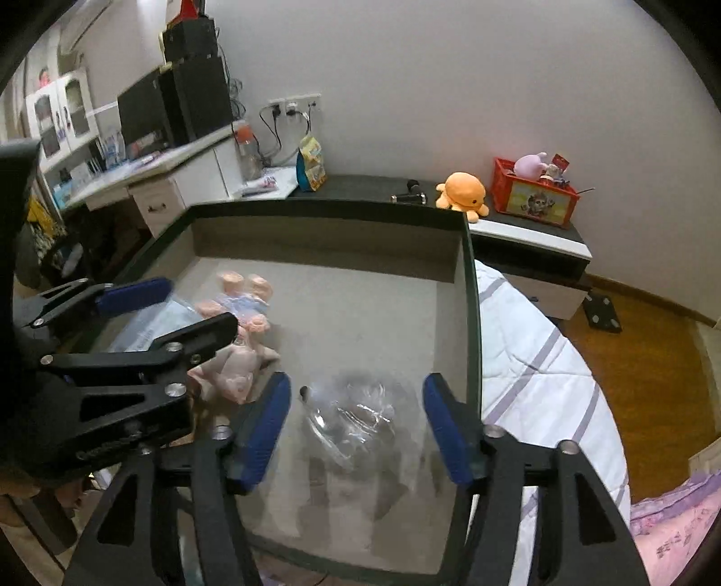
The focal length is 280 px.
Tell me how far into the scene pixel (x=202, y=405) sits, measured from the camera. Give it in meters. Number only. 0.158
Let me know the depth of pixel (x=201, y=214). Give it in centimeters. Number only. 25.5
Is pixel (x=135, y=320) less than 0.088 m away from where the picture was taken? No.
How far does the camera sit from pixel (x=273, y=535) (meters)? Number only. 0.109
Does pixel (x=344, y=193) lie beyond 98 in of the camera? No.
